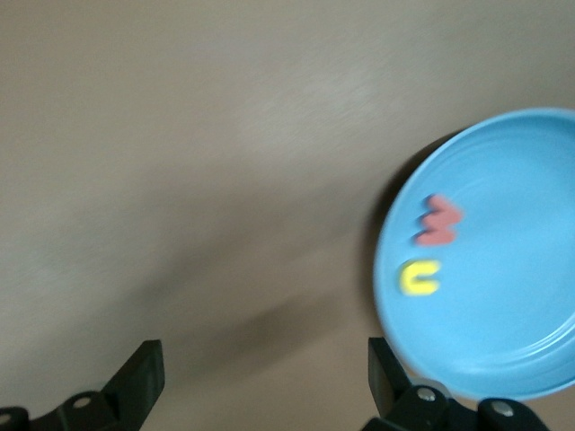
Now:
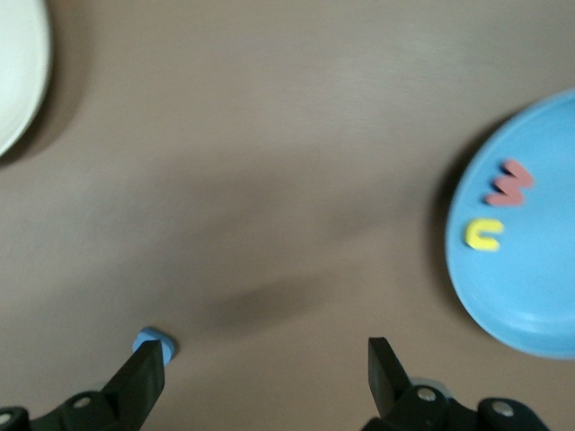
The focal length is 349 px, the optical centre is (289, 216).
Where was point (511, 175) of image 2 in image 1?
[439, 211]
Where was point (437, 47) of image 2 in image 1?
[339, 83]
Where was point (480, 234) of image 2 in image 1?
[415, 279]
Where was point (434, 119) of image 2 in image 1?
[348, 160]
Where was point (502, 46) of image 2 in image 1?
[408, 76]
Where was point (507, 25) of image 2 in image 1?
[409, 55]
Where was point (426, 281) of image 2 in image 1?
[365, 333]
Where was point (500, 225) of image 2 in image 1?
[435, 266]
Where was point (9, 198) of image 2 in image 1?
out of view
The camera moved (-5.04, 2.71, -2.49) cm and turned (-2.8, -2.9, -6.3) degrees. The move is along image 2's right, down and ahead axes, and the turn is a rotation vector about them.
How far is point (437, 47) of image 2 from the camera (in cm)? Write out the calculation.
In image 1: (339, 83)
Lens distortion: small
Corrected for the turn = (339, 83) rotated by (2.8, 2.9, 6.3) degrees = (374, 69)
Parallax in x = 374 − 437 = -63 px
Pixels from centre = 374 − 289 = 85 px
Depth = (focal length × move right − pixels from centre × move ahead) / parallax = (349 × (-5.04) − 85 × (-2.49)) / (-63) = (-1758.96 − (-211.65)) / (-63) = -1547.31 / (-63) = 24.6 cm
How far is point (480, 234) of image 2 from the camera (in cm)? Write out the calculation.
In image 1: (415, 279)
Lens distortion: small
Corrected for the turn = (415, 279) rotated by (2.8, 2.9, 6.3) degrees = (427, 277)
Parallax in x = 427 − 480 = -53 px
Pixels from centre = 427 − 289 = 138 px
Depth = (focal length × move right − pixels from centre × move ahead) / parallax = (349 × (-5.04) − 138 × (-2.49)) / (-53) = (-1758.96 − (-343.62)) / (-53) = -1415.34 / (-53) = 26.7 cm
